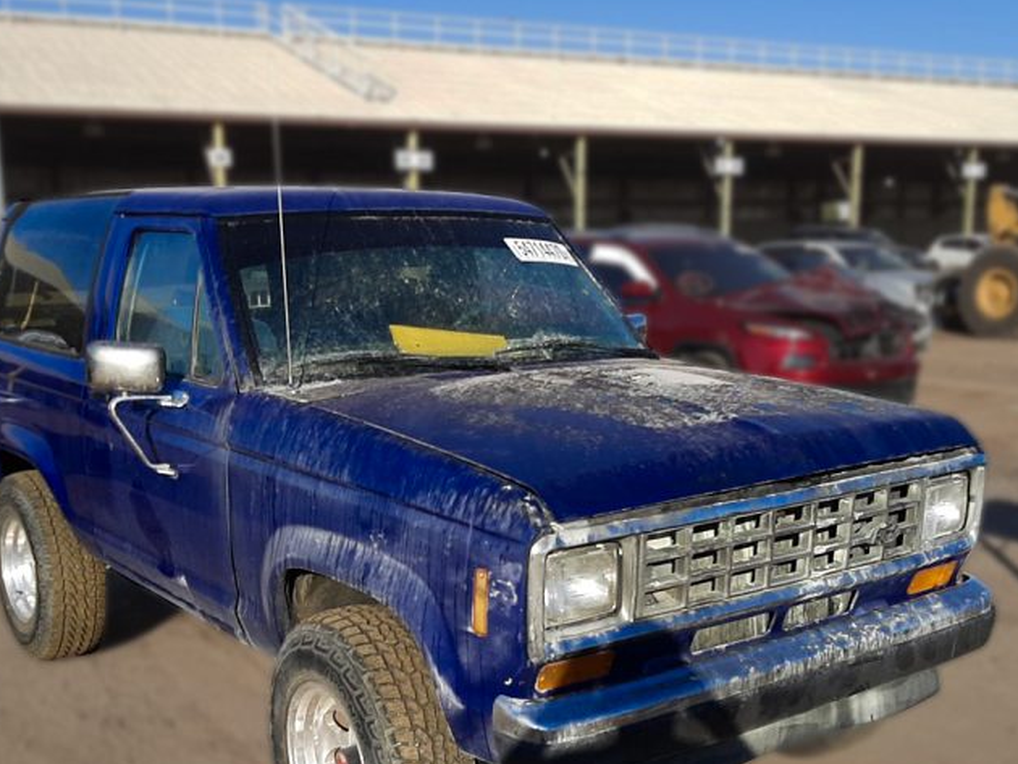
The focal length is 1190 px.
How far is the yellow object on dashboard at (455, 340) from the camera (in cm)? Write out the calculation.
Edges: (389, 333), (508, 345)
Real span ~ 33.2 cm
Span in the image = sqrt((508 - 389)**2 + (345 - 333)**2) = 120 px
Distance from the camera = focal length * real span / span in the image = 1190 * 33.2 / 120 = 329.2 cm
